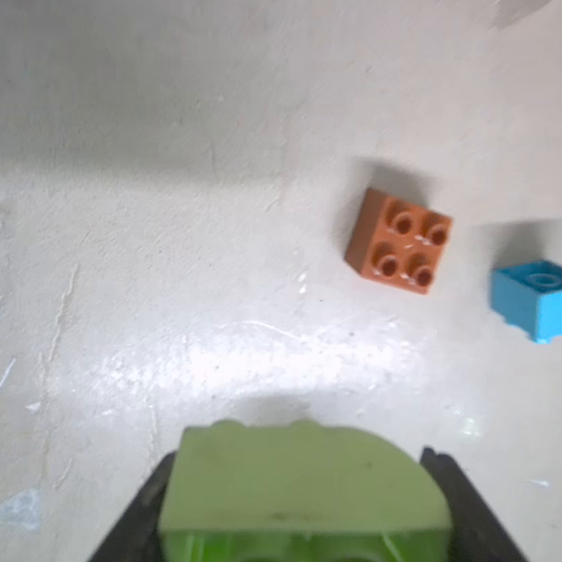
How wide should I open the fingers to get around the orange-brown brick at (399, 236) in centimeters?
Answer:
3 cm
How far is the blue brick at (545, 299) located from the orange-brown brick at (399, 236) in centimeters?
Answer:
7 cm
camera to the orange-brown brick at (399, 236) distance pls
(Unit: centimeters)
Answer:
17 cm
